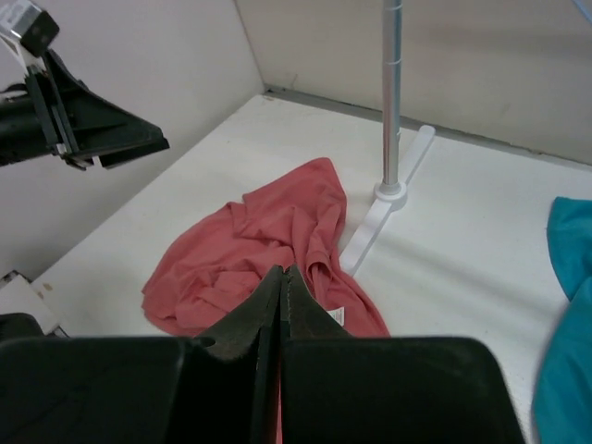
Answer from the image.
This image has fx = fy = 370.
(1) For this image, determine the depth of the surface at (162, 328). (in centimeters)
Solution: 56.9 centimeters.
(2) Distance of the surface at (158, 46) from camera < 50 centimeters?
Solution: No.
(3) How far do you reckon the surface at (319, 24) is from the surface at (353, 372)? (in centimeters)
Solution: 85.8 centimeters.
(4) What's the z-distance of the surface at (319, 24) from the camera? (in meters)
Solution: 0.769 meters.
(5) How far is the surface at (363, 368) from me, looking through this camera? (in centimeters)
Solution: 3.2 centimeters.
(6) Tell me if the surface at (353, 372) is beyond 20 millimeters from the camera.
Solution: Yes.
